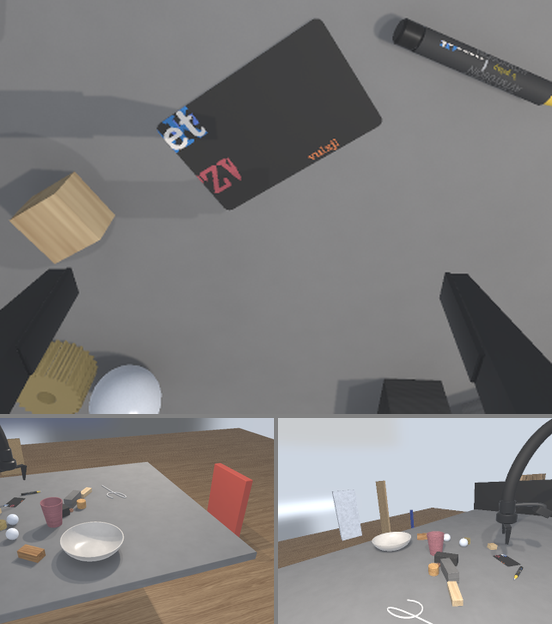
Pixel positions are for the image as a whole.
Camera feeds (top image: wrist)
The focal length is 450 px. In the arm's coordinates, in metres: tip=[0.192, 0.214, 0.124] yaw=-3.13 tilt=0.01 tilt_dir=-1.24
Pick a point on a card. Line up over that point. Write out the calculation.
Card: pixel (272, 117)
Going straight down, the gripper lands at: (272, 144)
Gap right in the image ≈ 0.000 m
Gap up in the image ≈ 0.013 m
Image right, in the arm's axes = (cos(yaw), sin(yaw)) = (cos(-3.13), sin(-3.13)) = (-1.000, -0.012)
Image up, in the arm's axes = (-sin(yaw), cos(yaw)) = (0.012, -1.000)
Move = gap right × image right + gap up × image up = 0.000 × (-1.000, -0.012) + 0.013 × (0.012, -1.000) = (0.000, -0.013) m
Target = tip + move = (0.192, 0.214) + (0.000, -0.013) = (0.192, 0.201) m
Distance to move = √(0.000² + (-0.013)²) = 0.013 m
Lined up before the move (within 0.02 m)? 0.013 < 0.02, so yes
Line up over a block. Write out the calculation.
Block: pixel (64, 218)
Going straight down, the gripper lands at: (272, 144)
Gap right in the image ≈ -0.093 m
Gap up in the image ≈ -0.029 m
Image right, in the arm's axes = (cos(yaw), sin(yaw)) = (cos(-3.13), sin(-3.13)) = (-1.000, -0.012)
Image up, in the arm's axes = (-sin(yaw), cos(yaw)) = (0.012, -1.000)
Move = gap right × image right + gap up × image up = -0.093 × (-1.000, -0.012) + (-0.029) × (0.012, -1.000) = (0.093, 0.030) m
Target = tip + move = (0.192, 0.214) + (0.093, 0.030) = (0.285, 0.244) m
Distance to move = √(0.093² + 0.030²) = 0.098 m
Lined up before the move (within 0.02 m)? 0.098 ≥ 0.02, so no
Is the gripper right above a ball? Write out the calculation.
Ball: pixel (125, 403)
Going straight down, the gripper lands at: (272, 144)
Gap right in the image ≈ -0.082 m
Gap up in the image ≈ -0.143 m
Image right, in the arm's axes = (cos(yaw), sin(yaw)) = (cos(-3.13), sin(-3.13)) = (-1.000, -0.012)
Image up, in the arm's axes = (-sin(yaw), cos(yaw)) = (0.012, -1.000)
Move = gap right × image right + gap up × image up = -0.082 × (-1.000, -0.012) + (-0.143) × (0.012, -1.000) = (0.080, 0.144) m
Target = tip + move = (0.192, 0.214) + (0.080, 0.144) = (0.272, 0.358) m
Distance to move = √(0.080² + 0.144²) = 0.165 m
Lined up (within 0.02 m)? 0.165 ≥ 0.02, so no
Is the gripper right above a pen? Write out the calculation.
Pen: pixel (480, 66)
Going straight down, the gripper lands at: (272, 144)
Gap right in the image ≈ 0.081 m
Gap up in the image ≈ 0.038 m
Image right, in the arm's axes = (cos(yaw), sin(yaw)) = (cos(-3.13), sin(-3.13)) = (-1.000, -0.012)
Image up, in the arm's axes = (-sin(yaw), cos(yaw)) = (0.012, -1.000)
Move = gap right × image right + gap up × image up = 0.081 × (-1.000, -0.012) + 0.038 × (0.012, -1.000) = (-0.081, -0.039) m
Target = tip + move = (0.192, 0.214) + (-0.081, -0.039) = (0.111, 0.175) m
Distance to move = √((-0.081)² + (-0.039)²) = 0.090 m
Lined up (within 0.02 m)? 0.090 ≥ 0.02, so no
